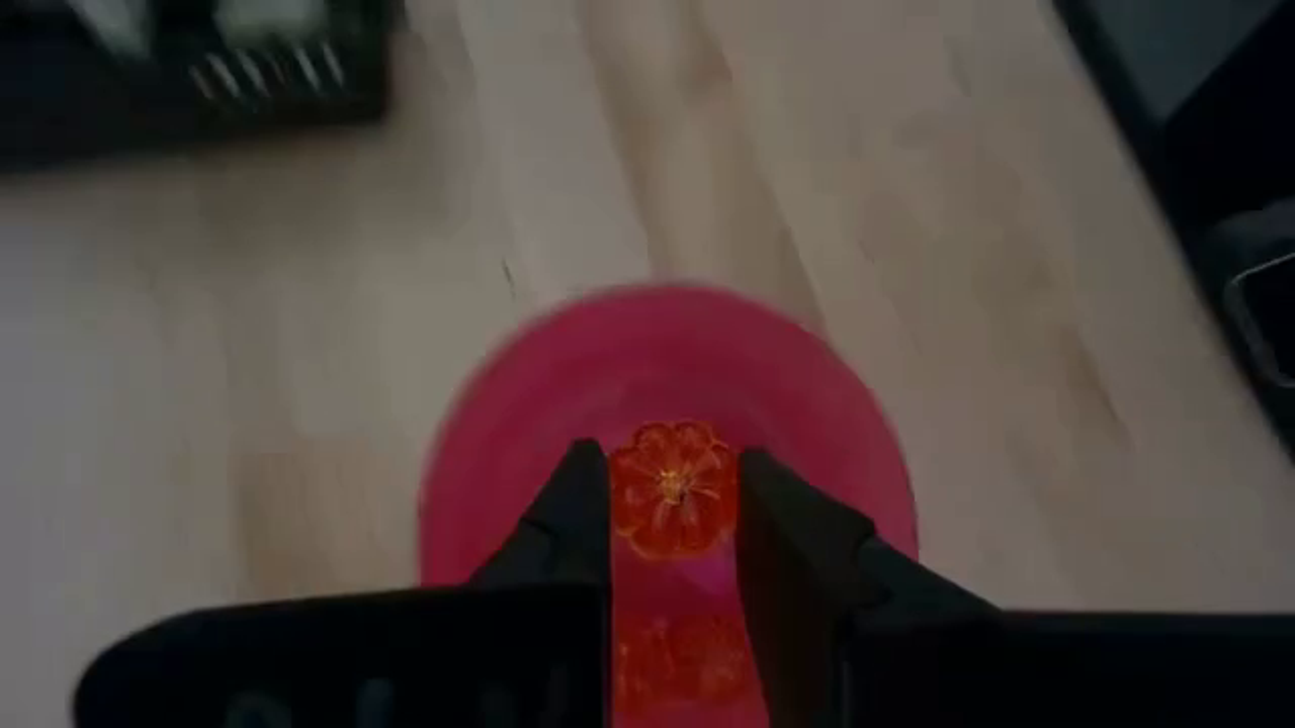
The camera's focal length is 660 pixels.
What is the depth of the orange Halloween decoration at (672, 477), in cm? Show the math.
Physical span ≈ 2.2 cm
Edge pixels: (672, 423), (672, 557)
Apparent span = 557 − 423 = 134 px
Depth = focal length × physical span ÷ apparent span = 660 × 2.2 ÷ 134 = 10.8 cm
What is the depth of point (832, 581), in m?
0.064
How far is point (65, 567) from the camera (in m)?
0.177
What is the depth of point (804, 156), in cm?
24.4
